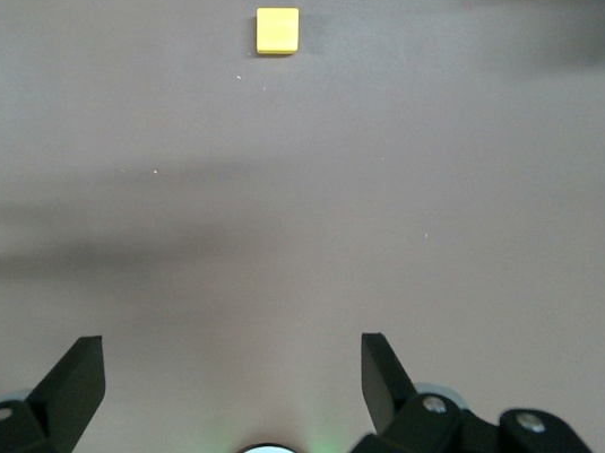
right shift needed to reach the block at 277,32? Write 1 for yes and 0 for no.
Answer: 1
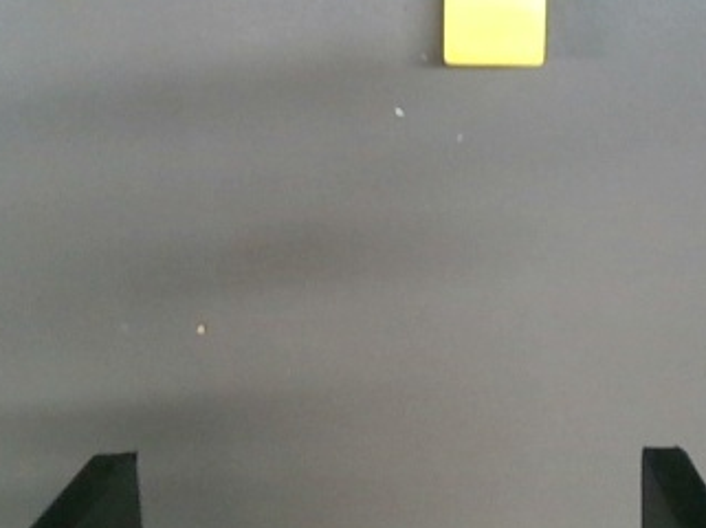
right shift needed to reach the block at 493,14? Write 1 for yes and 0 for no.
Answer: 1
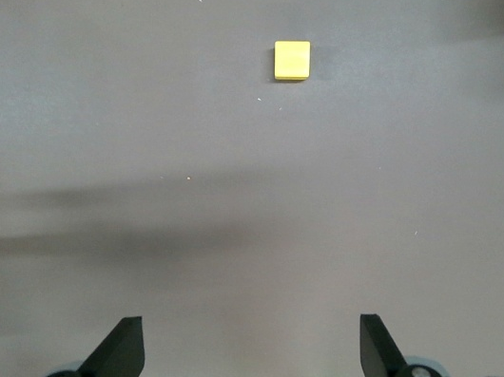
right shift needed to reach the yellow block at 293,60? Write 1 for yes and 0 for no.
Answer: 1
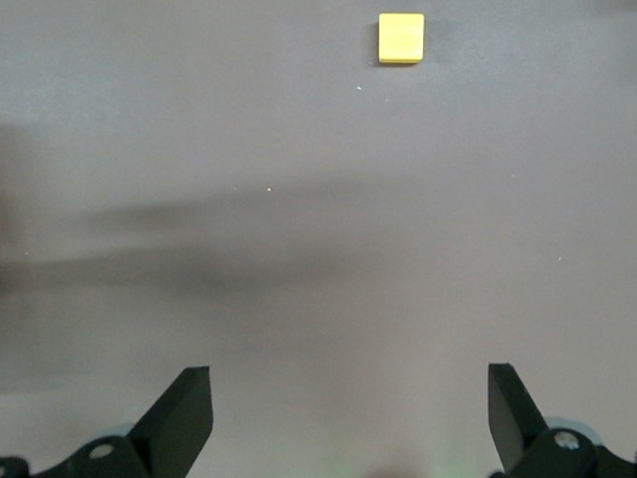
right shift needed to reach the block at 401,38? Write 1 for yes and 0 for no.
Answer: 1
